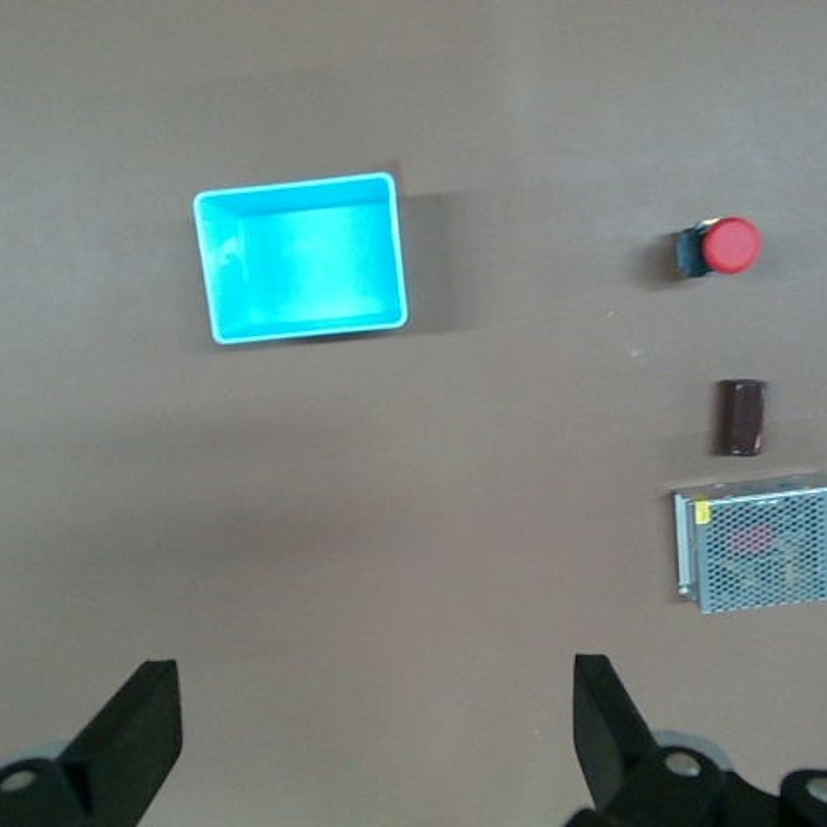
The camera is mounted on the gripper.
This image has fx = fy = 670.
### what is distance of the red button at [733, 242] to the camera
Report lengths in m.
0.464m

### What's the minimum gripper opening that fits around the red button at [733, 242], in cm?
4.0cm

